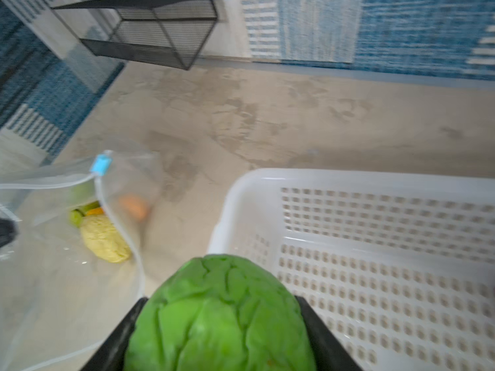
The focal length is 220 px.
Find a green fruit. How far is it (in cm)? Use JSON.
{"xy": [220, 329], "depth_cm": 6.2}
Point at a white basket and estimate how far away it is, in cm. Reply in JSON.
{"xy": [405, 254], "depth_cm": 23.5}
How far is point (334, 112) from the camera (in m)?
0.346
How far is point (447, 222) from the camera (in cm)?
18.1
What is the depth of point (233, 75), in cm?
46.6
